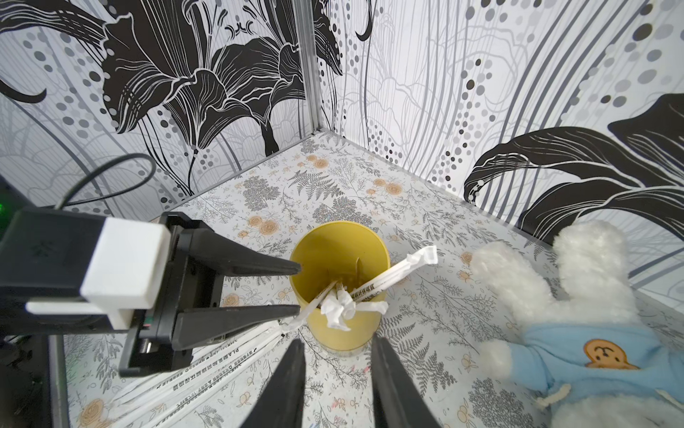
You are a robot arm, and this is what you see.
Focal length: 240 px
Query: To set a cup at the far left of the pair in the image, next to which object should it go, the mustard-yellow cup at x=328, y=250 or the white teddy bear at x=592, y=358?
Result: the mustard-yellow cup
Query: To bring the mustard-yellow cup at x=328, y=250 into the middle of the view after focusing on the white teddy bear at x=592, y=358, should I tell the operator to pan right or left?
Result: left
